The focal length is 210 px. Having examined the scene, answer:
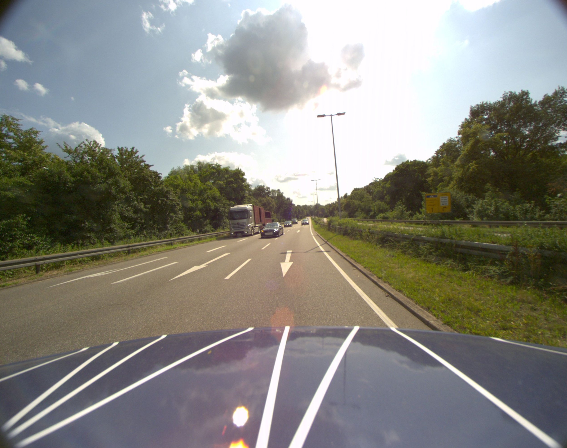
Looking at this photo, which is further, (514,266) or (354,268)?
(354,268)

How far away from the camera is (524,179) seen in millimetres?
22747

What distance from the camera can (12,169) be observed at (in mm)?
16006

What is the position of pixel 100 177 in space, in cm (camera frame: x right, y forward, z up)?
(-1102, 1262, 280)

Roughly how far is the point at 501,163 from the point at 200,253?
38438 mm

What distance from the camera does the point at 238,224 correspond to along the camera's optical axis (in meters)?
24.1

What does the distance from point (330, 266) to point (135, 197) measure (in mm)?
17487

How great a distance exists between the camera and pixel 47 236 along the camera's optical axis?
11.4 m

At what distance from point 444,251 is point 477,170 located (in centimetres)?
2594

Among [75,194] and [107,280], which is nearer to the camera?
[107,280]

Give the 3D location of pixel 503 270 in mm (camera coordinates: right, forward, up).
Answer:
(3873, 3526, -822)

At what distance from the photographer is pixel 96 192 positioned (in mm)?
12336

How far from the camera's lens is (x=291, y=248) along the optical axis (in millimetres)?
12471

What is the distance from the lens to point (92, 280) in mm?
7291

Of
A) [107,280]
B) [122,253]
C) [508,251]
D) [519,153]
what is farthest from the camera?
[519,153]

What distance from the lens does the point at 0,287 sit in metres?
6.75

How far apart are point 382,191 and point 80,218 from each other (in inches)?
3065

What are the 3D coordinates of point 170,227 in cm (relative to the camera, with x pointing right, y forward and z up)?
(-1126, 2075, -39)

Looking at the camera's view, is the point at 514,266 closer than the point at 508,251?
Yes

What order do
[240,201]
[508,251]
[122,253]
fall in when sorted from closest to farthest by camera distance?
[508,251], [122,253], [240,201]

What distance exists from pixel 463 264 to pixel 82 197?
58.5 ft

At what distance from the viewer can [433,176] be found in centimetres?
4194

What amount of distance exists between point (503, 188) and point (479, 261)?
132 ft
